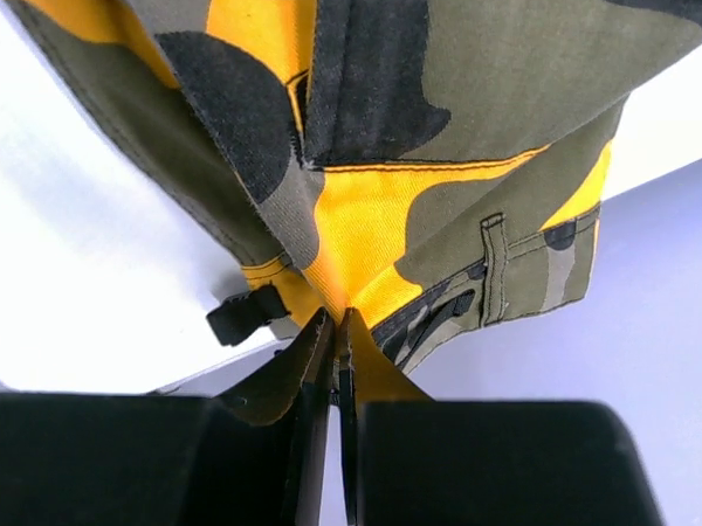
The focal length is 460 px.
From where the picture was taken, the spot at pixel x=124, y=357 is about 22.3 cm away.
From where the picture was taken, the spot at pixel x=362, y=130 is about 13.8 cm away.
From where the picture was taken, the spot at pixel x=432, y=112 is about 14.0 cm away.
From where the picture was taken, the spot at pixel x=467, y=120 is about 14.5 cm away.
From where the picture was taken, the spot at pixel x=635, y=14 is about 13.5 cm away.
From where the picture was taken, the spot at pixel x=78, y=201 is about 16.6 cm away.
